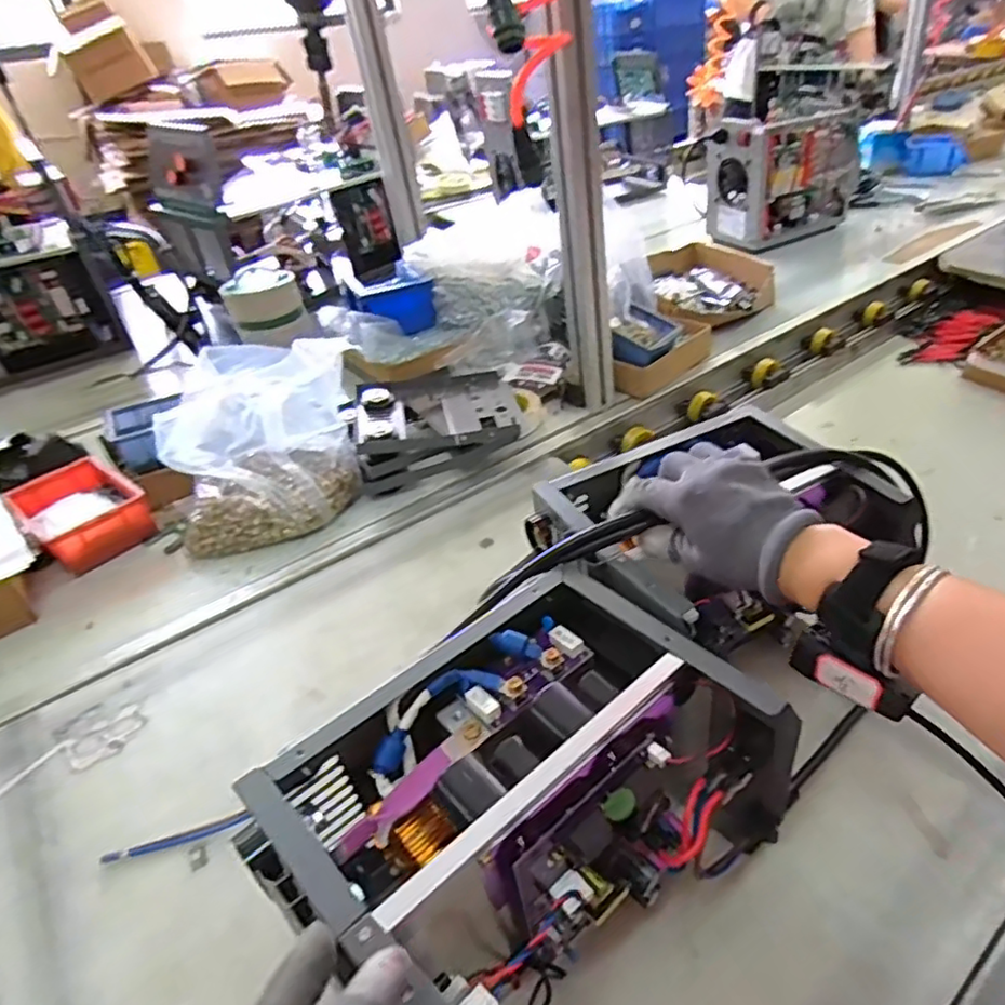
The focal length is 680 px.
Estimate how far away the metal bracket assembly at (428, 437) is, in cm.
83.3
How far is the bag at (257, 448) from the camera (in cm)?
69.4
